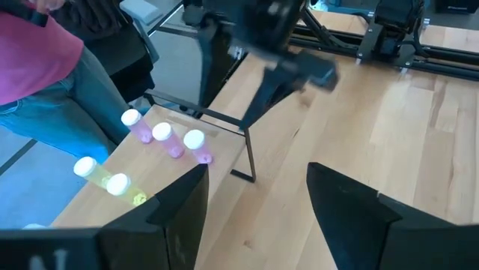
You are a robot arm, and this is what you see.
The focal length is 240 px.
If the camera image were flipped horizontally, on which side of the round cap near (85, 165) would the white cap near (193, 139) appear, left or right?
left

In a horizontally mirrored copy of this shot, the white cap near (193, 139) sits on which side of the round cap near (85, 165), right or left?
left

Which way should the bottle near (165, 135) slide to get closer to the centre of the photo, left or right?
right

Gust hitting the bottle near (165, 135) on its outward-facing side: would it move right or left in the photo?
right

